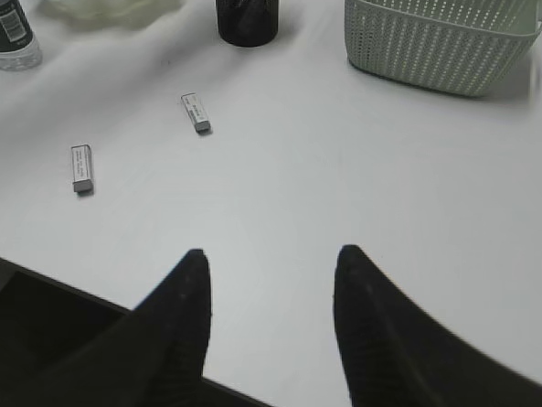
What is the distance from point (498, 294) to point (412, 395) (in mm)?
320

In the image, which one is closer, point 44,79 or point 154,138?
point 154,138

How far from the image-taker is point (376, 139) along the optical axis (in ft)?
1.44

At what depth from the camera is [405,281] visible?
1.146 feet

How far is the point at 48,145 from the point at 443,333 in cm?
43.1

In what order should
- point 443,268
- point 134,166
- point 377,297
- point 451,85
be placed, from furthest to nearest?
point 451,85
point 134,166
point 443,268
point 377,297

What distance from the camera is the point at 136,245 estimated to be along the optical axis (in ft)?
1.21

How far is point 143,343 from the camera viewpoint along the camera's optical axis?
76 millimetres

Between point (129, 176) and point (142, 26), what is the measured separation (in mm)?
234

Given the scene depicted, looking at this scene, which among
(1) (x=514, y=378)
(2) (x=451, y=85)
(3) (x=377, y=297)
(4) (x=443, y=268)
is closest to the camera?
(1) (x=514, y=378)

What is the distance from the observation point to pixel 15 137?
436 millimetres

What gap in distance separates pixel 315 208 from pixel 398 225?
7.2 cm

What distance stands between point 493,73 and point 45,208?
43.5 centimetres

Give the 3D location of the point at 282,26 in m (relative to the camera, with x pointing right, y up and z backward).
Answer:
(0.015, 0.219, -0.548)

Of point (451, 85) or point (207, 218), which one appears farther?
point (451, 85)

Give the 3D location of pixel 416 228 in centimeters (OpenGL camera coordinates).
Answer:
(12.3, -2.1, -37.7)

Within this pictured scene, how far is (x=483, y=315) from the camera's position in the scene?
33.4 centimetres

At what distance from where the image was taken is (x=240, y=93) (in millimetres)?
476

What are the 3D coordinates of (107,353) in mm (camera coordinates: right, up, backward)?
(-26, -24, -73)

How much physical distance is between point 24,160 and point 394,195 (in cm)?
33.9

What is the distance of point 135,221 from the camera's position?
38.1cm

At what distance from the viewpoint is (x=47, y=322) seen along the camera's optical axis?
1.01 meters

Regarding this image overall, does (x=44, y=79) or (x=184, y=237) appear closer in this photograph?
(x=184, y=237)
